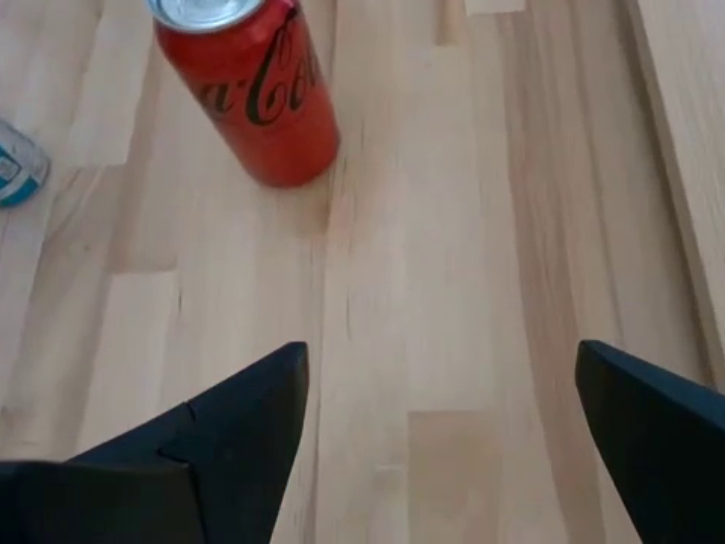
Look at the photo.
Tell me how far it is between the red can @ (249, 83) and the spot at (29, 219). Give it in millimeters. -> Approximately 207 mm.
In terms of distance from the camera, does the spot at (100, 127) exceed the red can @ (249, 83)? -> Yes.
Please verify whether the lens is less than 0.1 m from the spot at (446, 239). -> No.
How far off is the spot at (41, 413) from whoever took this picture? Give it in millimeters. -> Approximately 287 mm.
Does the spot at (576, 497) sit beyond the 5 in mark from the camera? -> Yes.
